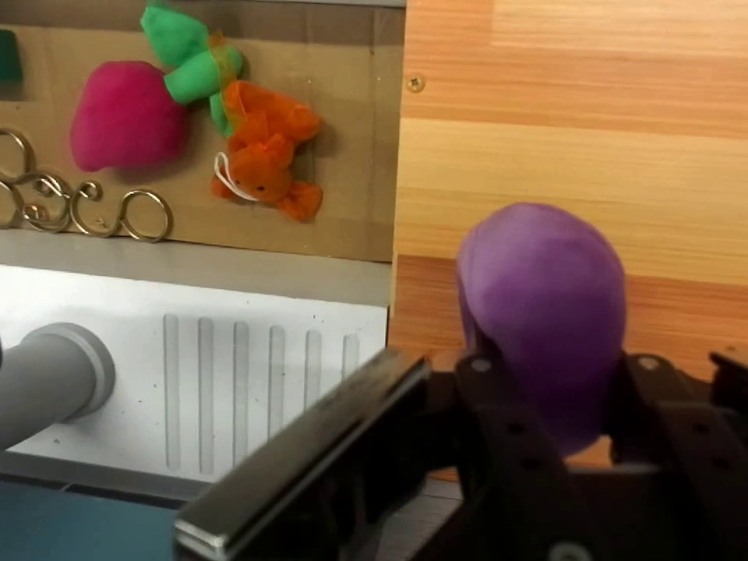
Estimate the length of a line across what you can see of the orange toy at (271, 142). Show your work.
Actual size ≈ 6.3 cm
Opposite edges: (265, 202), (277, 94)
Apparent size = √((277 − 265)² + (202 − 94)²) = 109 px
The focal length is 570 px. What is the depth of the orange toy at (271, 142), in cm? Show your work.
Distance = focal length × actual size / apparent size = 570 × 6.3 / 109 = 32.9 cm
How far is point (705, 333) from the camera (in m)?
0.254
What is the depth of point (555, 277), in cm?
13.2
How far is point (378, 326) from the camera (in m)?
0.278
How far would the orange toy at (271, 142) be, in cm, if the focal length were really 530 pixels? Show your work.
Distance = focal length × actual size / apparent size = 530 × 6.3 / 109 = 30.6 cm
